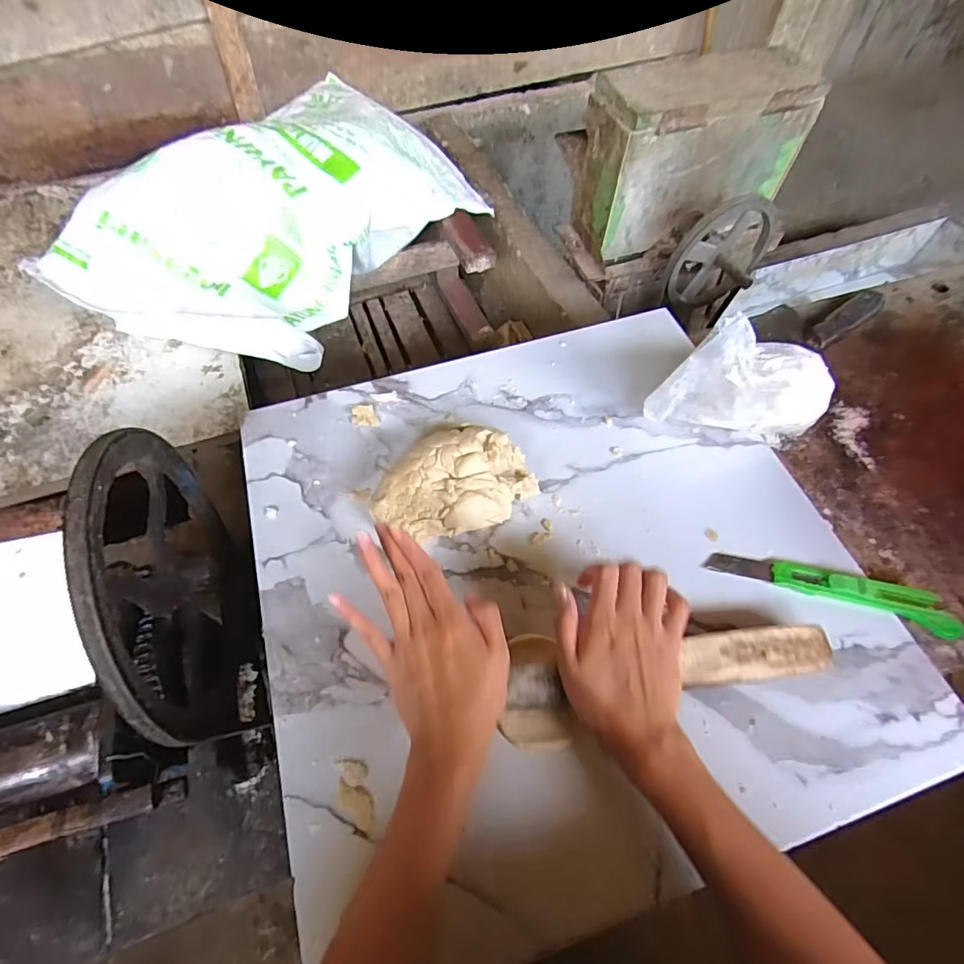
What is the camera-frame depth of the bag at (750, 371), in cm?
47.5
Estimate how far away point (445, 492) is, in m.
0.433
